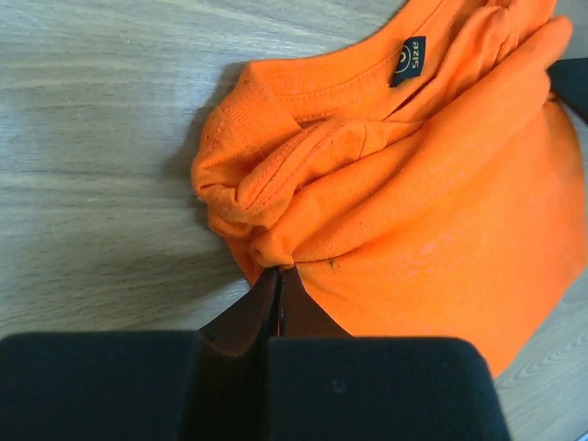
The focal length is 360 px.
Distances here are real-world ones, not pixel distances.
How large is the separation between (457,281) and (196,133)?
0.16m

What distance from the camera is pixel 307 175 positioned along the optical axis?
0.469 feet

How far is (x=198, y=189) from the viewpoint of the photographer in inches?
4.94

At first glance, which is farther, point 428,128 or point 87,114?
point 428,128

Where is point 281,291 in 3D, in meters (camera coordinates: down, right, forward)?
(0.020, -0.004, 0.109)

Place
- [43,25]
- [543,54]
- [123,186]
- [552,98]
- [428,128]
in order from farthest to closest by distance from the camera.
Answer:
[552,98]
[543,54]
[428,128]
[123,186]
[43,25]

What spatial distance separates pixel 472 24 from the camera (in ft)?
0.55

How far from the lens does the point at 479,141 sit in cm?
16.7

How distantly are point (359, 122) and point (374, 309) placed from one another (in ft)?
0.30

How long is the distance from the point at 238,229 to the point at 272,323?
0.190 feet

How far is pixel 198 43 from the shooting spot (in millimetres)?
121

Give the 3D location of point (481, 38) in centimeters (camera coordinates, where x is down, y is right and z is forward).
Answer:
(-9.0, 8.9, 17.1)

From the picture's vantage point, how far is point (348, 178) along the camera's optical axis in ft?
0.49

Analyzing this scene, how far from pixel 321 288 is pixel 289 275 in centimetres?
3.7

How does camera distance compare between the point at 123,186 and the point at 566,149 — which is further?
the point at 566,149

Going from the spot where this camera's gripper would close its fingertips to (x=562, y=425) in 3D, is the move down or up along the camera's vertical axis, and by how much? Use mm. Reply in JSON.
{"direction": "down", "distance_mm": 231}

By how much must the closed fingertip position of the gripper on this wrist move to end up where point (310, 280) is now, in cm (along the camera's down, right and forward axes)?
(0.5, 1.3, 0.6)

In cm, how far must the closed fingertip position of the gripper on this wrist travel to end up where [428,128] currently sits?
9.3

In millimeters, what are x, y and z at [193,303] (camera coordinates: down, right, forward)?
(32, -42, 146)

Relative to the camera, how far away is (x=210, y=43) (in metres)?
0.12

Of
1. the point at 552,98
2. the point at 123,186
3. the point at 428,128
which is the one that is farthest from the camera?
the point at 552,98

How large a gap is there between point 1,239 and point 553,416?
1.784ft

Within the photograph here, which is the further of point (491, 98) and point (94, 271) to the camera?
point (491, 98)

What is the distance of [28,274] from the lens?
0.375 feet

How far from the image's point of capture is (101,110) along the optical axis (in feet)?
0.37

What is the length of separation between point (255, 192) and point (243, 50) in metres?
0.05

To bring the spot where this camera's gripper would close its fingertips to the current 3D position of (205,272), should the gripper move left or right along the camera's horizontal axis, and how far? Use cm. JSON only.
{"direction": "left", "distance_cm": 3.0}
